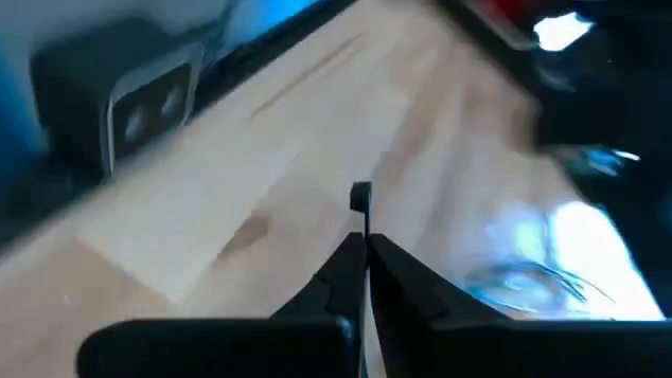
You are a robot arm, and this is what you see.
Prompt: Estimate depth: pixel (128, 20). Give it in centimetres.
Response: Maybe 11.4 cm.

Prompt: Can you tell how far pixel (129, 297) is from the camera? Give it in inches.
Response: 4.8 in, roughly.

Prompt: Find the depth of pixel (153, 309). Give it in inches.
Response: 4.9 in.

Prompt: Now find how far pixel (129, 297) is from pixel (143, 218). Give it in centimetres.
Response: Looks like 3.1 cm.

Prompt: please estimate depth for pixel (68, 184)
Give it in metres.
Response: 0.127 m or so.

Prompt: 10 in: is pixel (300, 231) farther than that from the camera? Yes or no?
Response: No

